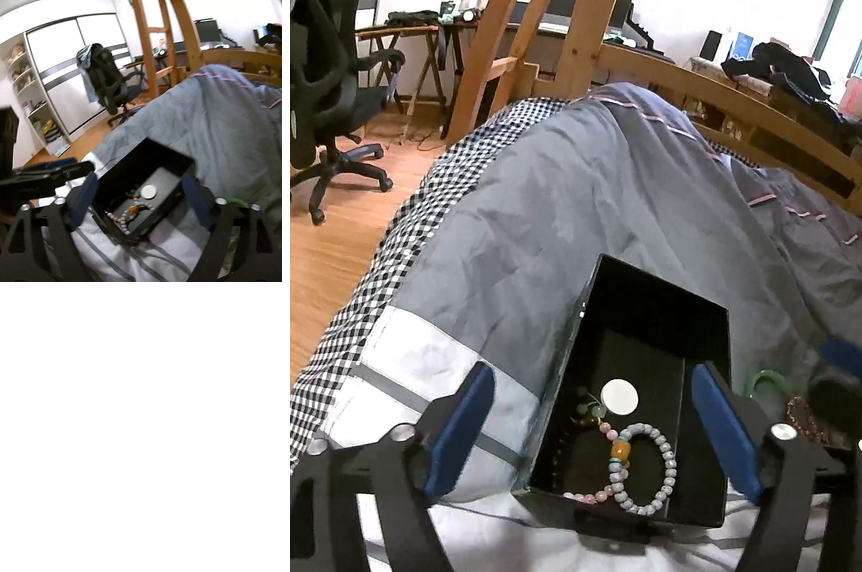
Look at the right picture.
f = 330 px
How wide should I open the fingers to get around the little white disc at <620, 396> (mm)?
31 mm
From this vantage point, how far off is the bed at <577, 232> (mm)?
322 mm
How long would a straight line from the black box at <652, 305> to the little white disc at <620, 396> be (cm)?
7.8 cm
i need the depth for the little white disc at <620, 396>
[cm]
24.6 cm
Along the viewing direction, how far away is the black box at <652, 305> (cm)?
26.7 cm
